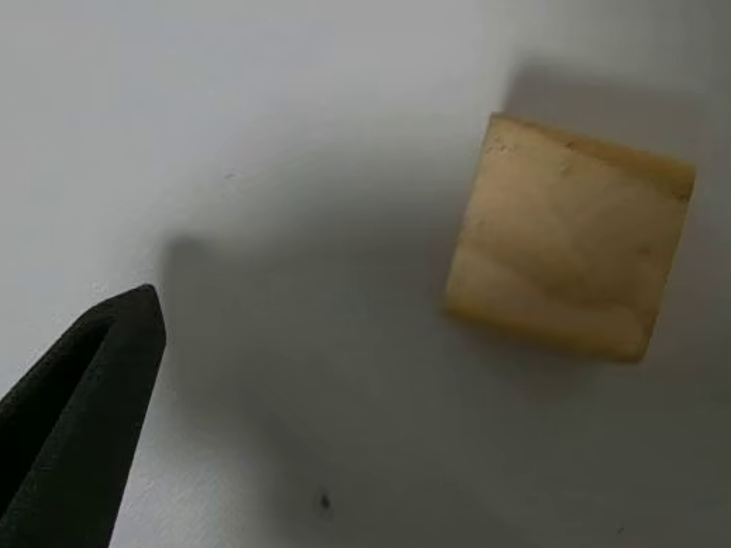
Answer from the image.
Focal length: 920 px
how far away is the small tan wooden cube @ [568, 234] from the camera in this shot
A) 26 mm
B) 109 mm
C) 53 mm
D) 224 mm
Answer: B
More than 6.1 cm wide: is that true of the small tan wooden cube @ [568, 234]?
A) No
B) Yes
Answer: A
